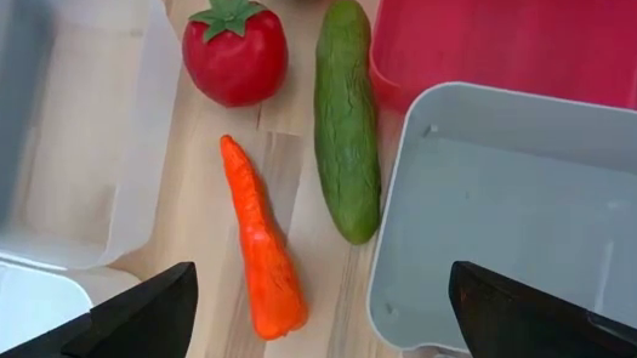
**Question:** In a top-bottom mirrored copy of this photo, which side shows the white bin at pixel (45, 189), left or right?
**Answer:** Left.

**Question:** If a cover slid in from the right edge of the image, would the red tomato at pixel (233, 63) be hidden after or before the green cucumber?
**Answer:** After.

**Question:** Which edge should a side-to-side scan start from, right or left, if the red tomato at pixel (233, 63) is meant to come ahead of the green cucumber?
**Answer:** Left.

